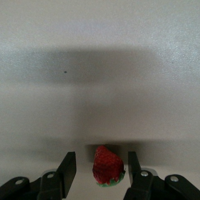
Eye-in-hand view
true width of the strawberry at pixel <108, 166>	2.9 cm.
